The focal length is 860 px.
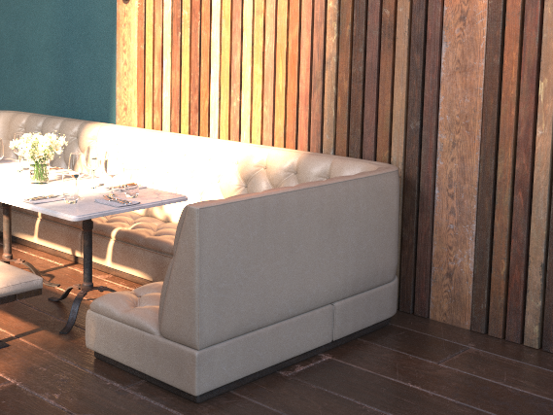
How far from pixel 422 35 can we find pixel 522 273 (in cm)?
135

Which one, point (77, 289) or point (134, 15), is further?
point (134, 15)

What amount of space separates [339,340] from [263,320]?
26.2 inches

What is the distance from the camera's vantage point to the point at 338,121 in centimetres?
515

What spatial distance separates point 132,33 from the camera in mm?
6257

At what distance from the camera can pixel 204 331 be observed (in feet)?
12.0

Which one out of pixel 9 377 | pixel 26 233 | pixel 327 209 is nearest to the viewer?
pixel 9 377

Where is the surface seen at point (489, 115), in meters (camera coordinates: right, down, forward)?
(1.09, -0.48, 4.53)

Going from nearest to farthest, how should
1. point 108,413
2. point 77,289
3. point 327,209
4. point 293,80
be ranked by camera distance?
point 108,413, point 327,209, point 77,289, point 293,80

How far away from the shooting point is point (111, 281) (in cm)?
539

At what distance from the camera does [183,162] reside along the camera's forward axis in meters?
5.73

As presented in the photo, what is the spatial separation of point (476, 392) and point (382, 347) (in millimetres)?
609

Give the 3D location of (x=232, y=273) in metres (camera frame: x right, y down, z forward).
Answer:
(-0.19, 0.28, 3.74)

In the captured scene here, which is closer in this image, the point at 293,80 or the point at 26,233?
the point at 293,80

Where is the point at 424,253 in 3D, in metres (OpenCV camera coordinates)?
(0.81, 0.25, 4.90)

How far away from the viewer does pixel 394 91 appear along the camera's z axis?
192 inches

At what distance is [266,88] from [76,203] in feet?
5.32

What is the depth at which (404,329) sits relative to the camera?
4.76m

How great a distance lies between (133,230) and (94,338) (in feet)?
4.57

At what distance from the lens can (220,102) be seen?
5.78 meters

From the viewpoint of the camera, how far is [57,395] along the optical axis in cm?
374

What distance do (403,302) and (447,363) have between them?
2.46ft

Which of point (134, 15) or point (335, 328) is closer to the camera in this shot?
point (335, 328)
